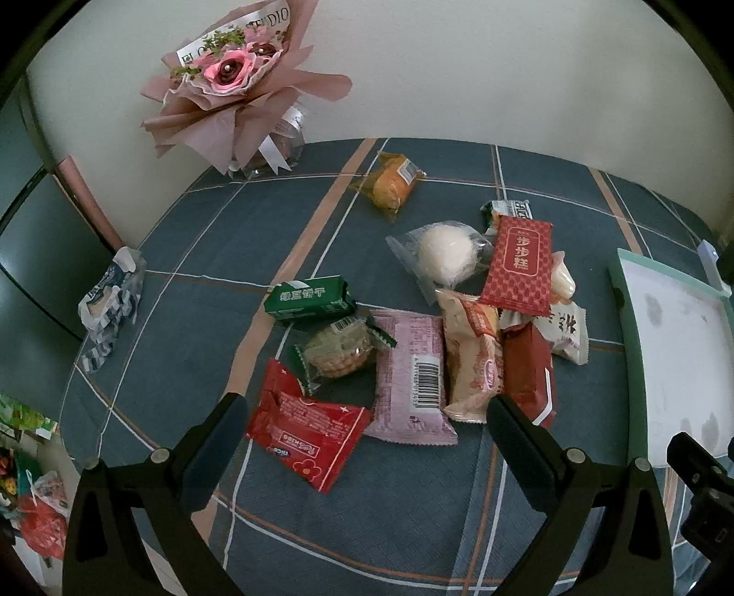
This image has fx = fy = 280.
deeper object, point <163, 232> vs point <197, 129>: point <163, 232>
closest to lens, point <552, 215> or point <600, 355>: point <600, 355>
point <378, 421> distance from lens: 0.176 m
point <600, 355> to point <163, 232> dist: 0.678 m
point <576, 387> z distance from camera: 0.181 m
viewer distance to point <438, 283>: 0.227 m
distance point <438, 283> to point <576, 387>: 0.151 m
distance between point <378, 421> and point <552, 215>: 0.325 m
